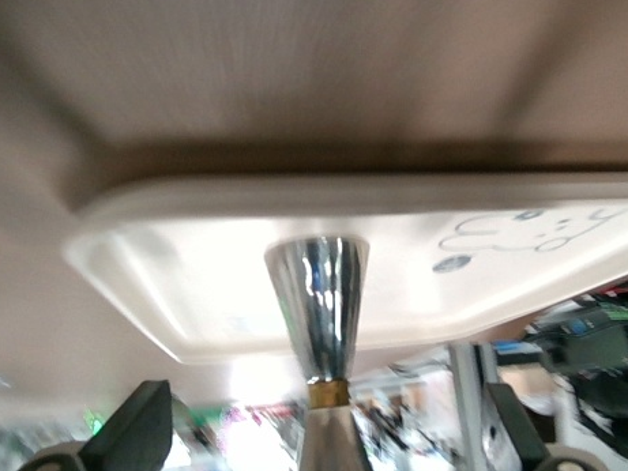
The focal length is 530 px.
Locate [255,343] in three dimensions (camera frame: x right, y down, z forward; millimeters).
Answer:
(-43, 81, 405)

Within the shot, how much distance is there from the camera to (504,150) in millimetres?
138

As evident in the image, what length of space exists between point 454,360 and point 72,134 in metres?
0.516

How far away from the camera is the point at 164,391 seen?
0.152 meters

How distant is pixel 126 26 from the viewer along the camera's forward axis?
86 mm

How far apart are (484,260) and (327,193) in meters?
0.136

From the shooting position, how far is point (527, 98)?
11.3 centimetres

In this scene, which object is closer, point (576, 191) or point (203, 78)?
point (203, 78)

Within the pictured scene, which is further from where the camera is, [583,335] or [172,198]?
[583,335]

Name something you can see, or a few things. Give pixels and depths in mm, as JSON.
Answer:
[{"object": "cup", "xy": [316, 305], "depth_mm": 183}]

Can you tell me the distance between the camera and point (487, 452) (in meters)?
0.146

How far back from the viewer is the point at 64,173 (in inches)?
5.24

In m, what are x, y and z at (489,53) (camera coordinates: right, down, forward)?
(0.034, -0.035, 0.097)

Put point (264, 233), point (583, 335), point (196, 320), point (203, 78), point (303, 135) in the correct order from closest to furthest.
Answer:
point (203, 78) → point (303, 135) → point (264, 233) → point (196, 320) → point (583, 335)

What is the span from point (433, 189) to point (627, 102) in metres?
0.051

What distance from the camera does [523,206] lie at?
0.463 ft

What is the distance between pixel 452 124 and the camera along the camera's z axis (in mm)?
123

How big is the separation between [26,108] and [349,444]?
0.440 ft
